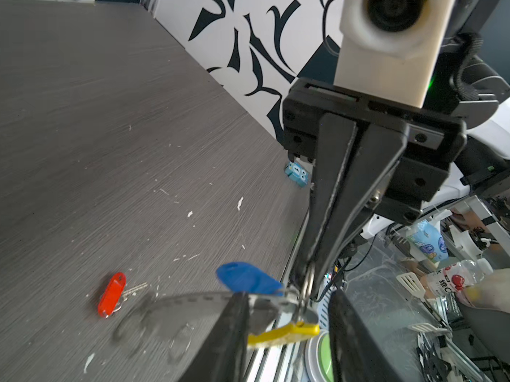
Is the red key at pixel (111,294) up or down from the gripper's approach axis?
The gripper should go down.

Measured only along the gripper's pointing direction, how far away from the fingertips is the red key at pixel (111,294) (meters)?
0.141 meters ahead.

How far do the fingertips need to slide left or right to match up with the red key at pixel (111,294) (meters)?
0.213 meters to the left.

